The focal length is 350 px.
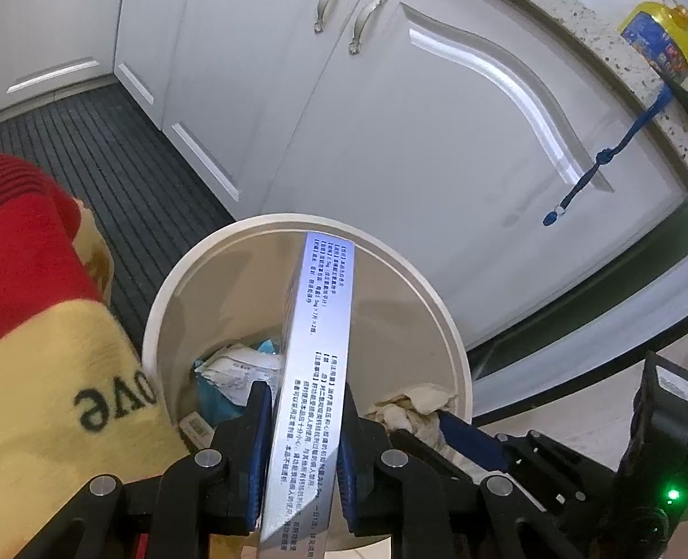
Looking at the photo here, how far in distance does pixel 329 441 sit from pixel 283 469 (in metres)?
0.014

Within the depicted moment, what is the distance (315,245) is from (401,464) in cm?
7.2

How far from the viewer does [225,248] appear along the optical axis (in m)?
0.257

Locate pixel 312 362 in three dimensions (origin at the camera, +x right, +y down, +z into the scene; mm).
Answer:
(-9, 23, 94)

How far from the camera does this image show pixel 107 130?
80.1 centimetres

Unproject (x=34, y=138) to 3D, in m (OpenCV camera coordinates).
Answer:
(-0.907, -0.469, 0.671)

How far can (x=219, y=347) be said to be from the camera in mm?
389

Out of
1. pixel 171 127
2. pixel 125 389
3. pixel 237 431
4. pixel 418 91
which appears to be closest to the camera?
pixel 237 431

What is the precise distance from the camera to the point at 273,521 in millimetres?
69

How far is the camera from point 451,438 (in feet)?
0.593

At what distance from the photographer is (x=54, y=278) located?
0.382ft

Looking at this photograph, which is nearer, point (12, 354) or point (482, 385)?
point (12, 354)

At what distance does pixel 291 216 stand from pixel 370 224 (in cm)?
24.6

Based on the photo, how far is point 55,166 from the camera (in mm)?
664

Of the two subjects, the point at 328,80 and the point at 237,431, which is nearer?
the point at 237,431

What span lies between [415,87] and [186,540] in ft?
1.490

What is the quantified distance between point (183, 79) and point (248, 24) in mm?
282

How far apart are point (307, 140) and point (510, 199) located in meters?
0.324

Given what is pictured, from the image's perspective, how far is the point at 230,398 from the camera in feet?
1.194

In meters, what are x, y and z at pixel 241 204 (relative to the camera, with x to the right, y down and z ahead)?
(-0.219, -0.166, 0.723)

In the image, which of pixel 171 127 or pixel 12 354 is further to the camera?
pixel 171 127

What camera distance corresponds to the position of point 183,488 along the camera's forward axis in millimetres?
58

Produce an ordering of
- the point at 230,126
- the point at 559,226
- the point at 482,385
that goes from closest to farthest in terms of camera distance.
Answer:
the point at 559,226
the point at 482,385
the point at 230,126
